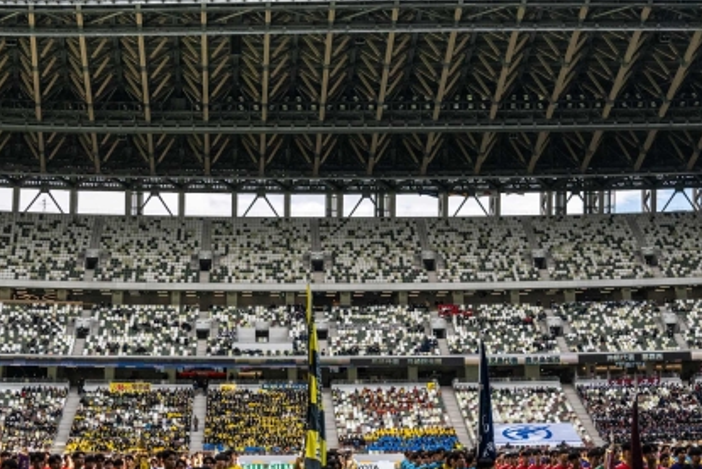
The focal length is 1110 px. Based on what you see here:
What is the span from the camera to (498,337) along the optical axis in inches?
2325

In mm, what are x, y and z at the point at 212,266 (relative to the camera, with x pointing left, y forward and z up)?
(7616, 61347, -1691)

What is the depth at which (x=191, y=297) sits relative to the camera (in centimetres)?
6177

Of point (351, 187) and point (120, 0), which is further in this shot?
point (351, 187)

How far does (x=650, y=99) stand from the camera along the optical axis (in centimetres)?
5361

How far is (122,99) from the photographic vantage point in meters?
53.2

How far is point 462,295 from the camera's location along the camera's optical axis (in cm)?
6218

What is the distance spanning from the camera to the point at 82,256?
200 ft

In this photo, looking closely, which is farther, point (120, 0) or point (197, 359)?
point (197, 359)

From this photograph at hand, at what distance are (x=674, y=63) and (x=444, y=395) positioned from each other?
66.6ft

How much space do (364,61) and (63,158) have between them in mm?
18911

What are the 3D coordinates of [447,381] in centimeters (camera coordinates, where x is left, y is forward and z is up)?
(-505, 5926, -759)

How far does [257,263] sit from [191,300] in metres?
4.14

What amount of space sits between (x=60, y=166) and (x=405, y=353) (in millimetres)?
20648

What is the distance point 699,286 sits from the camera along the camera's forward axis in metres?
61.0

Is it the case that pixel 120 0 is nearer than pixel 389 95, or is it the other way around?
pixel 120 0

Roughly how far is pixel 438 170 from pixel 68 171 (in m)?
19.9

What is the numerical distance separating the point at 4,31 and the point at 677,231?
38588mm

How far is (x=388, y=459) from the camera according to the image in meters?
52.9

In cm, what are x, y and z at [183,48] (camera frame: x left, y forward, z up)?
(739, 4814, 819)

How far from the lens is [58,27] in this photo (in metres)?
43.6
